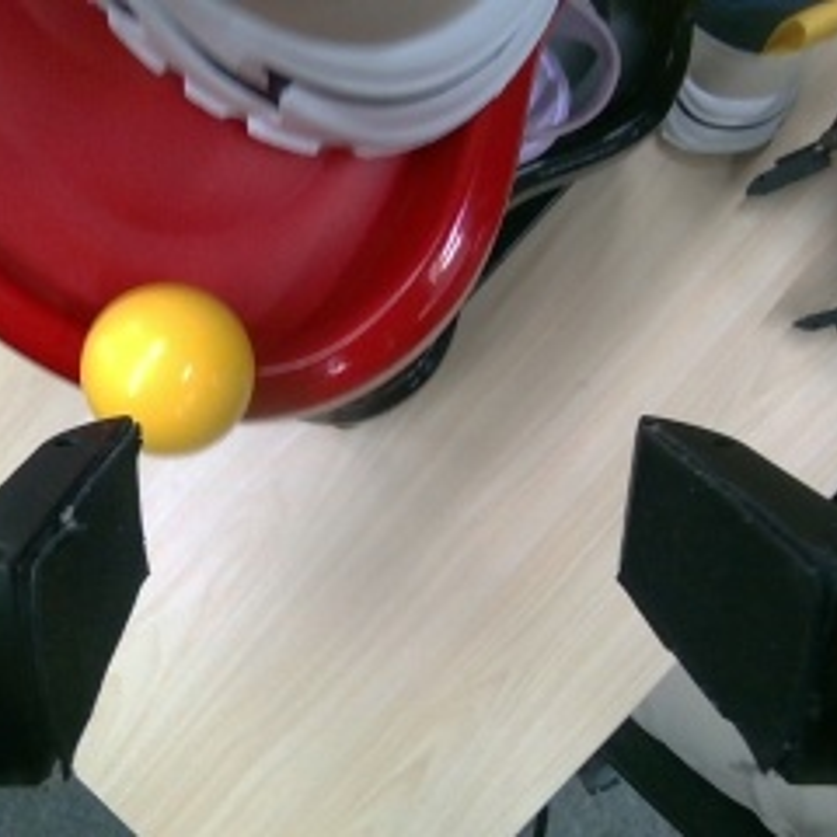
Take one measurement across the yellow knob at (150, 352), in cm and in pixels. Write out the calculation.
True size: about 3.1 cm
Endpoints: (98, 315), (240, 416)
Size in pixels = sqrt((240 - 98)^2 + (416 - 315)^2) = 174 px
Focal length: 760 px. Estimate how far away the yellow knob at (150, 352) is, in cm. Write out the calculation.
Distance from the camera = focal length * true size / size in pixels = 760 * 3.1 / 174 = 13.5 cm
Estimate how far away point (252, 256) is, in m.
0.165
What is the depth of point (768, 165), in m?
0.443
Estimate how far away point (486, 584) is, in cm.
46.5
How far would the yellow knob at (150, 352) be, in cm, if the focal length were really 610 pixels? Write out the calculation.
Distance from the camera = focal length * true size / size in pixels = 610 * 3.1 / 174 = 10.9 cm
